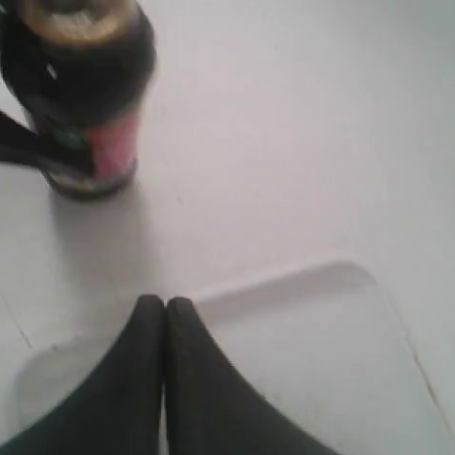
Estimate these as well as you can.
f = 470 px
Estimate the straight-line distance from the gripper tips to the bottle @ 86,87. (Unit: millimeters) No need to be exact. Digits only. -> 109
